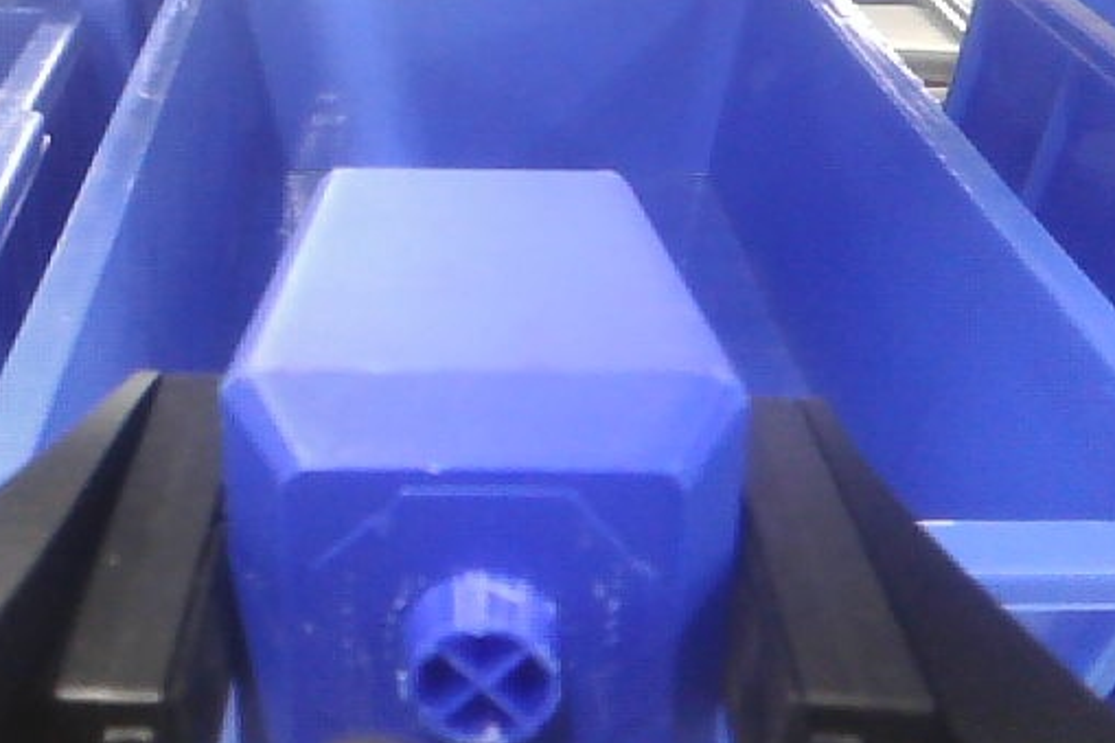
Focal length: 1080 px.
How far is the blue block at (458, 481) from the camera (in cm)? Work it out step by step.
Real span ~ 4.1 cm
Endpoints: (227, 478), (742, 486)
Span in pixels = sqrt((742 - 227)**2 + (486 - 478)**2) = 515 px
Distance from the camera = focal length * real span / span in pixels = 1080 * 4.1 / 515 = 8.6 cm
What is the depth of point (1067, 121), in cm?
57.0
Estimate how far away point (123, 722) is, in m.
0.07
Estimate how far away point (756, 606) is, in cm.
8.3
